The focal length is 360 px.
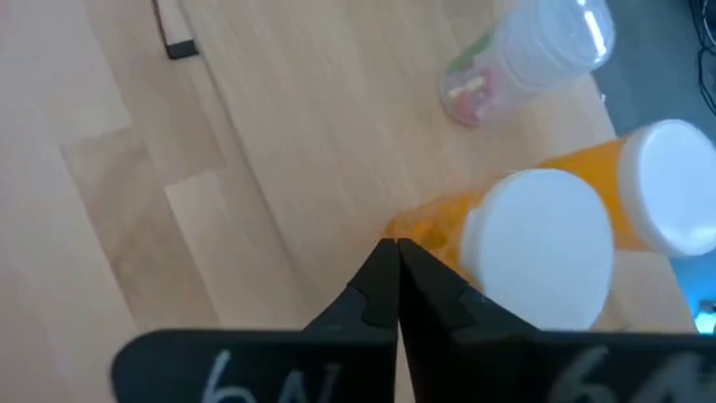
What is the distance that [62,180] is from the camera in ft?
0.78

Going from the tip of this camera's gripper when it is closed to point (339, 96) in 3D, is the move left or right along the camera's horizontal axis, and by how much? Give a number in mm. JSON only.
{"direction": "left", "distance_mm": 18}

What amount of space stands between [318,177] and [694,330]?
0.768 feet

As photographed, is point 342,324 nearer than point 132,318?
Yes

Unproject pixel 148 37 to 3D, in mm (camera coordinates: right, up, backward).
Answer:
(-156, 120, -268)

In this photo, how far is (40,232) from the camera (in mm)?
230

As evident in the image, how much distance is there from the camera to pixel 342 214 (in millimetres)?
147

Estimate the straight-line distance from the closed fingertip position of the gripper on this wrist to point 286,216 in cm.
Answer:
5.0

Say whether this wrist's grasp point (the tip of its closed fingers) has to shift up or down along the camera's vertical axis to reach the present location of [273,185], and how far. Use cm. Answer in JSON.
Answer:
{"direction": "up", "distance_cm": 2.4}

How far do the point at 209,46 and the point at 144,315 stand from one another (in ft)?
0.64

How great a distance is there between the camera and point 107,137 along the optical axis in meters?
0.25

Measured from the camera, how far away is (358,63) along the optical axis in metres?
0.16

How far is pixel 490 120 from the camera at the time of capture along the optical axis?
170 millimetres

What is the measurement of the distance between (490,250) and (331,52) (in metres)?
0.11

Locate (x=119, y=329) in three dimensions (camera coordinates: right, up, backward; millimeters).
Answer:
(-158, -86, -237)

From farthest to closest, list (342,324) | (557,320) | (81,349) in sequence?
1. (81,349)
2. (557,320)
3. (342,324)

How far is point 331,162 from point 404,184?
0.03m

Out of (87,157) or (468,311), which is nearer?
(468,311)

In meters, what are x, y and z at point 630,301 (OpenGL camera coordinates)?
(0.147, -0.055, -0.194)

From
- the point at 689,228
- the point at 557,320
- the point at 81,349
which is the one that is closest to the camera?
the point at 557,320

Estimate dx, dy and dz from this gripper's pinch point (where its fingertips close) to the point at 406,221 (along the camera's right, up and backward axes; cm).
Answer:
(0.8, 1.0, -3.3)

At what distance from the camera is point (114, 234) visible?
0.799 ft

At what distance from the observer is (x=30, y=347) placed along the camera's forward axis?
221 millimetres

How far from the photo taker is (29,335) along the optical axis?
221 mm

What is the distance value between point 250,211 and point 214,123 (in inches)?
2.83

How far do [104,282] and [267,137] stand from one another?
183 millimetres

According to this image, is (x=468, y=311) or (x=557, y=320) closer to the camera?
(x=468, y=311)
